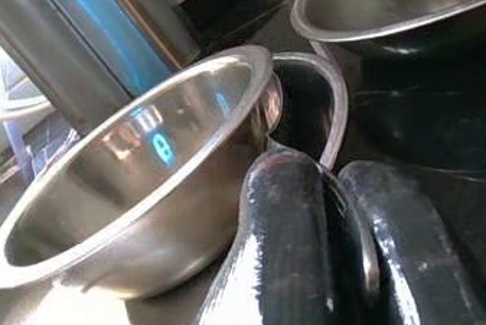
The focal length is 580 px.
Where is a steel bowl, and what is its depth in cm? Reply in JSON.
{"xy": [105, 198], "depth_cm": 24.2}
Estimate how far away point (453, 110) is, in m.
0.20
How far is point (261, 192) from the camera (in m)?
0.08
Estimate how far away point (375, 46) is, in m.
0.21
